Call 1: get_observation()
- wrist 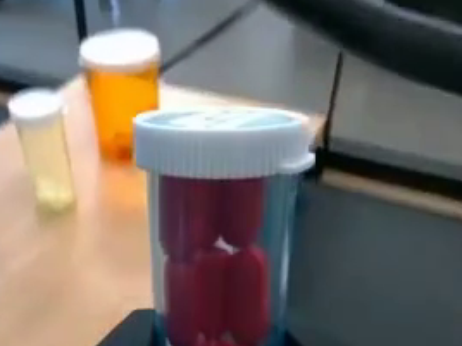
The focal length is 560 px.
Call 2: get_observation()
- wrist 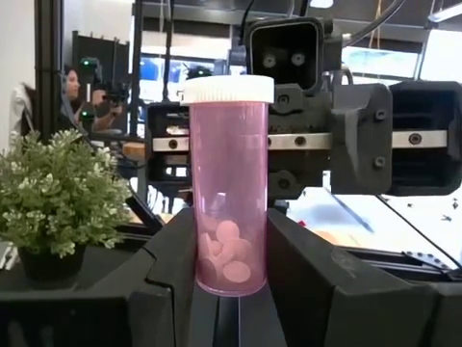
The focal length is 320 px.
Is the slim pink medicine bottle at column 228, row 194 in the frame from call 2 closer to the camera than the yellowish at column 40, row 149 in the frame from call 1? Yes
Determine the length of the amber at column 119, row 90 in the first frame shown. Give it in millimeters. 77 millimetres
